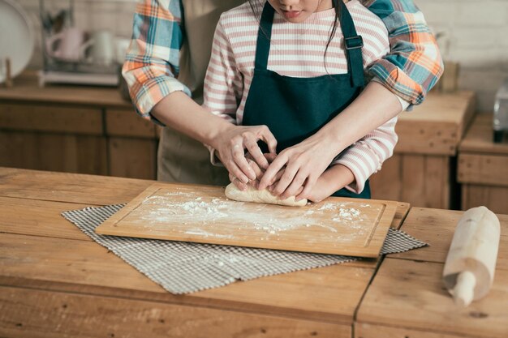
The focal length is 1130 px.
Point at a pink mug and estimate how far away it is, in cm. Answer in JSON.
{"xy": [67, 44], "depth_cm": 343.3}
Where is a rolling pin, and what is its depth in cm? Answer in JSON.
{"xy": [472, 256], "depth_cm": 149.2}
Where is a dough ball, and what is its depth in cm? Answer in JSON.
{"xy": [260, 196], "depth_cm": 183.7}
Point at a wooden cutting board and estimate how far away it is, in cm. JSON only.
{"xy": [254, 222], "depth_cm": 173.7}
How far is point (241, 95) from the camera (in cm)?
206.0
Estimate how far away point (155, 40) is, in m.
2.053
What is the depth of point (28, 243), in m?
1.693
